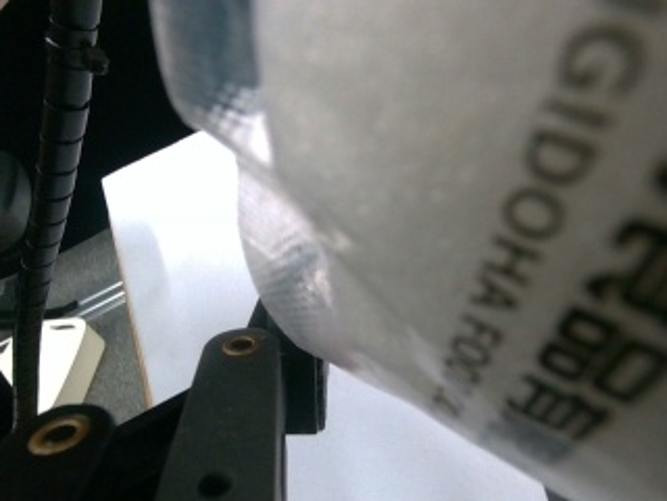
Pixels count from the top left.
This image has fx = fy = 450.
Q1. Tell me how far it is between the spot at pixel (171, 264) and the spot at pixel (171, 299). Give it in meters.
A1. Measured point to point, the spot at pixel (171, 264) and the spot at pixel (171, 299) are 0.029 m apart.

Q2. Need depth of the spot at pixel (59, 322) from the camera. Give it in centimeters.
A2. The distance from the camera to the spot at pixel (59, 322) is 115.6 cm.

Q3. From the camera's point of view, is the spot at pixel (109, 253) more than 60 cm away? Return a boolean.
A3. True

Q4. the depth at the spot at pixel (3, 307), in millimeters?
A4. The spot at pixel (3, 307) lies at roughly 1283 mm from the camera.

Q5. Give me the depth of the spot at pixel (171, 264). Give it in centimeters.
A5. From the viewpoint of this photo, the spot at pixel (171, 264) is 29.7 cm away.

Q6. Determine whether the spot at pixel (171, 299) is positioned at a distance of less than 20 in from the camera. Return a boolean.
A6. True

